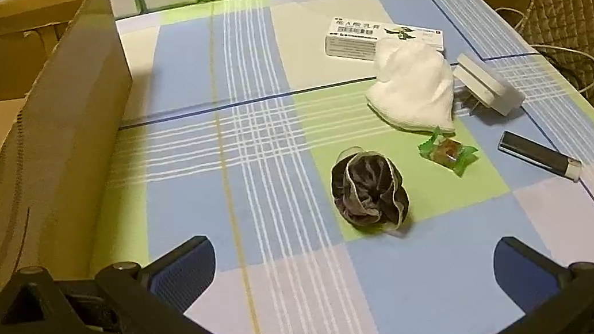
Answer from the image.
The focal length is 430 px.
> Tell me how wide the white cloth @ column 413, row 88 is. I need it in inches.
3 inches
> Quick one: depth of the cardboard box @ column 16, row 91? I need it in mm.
383 millimeters
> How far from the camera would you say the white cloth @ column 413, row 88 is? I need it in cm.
39 centimeters
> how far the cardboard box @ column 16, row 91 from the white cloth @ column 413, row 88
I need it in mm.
448 millimeters
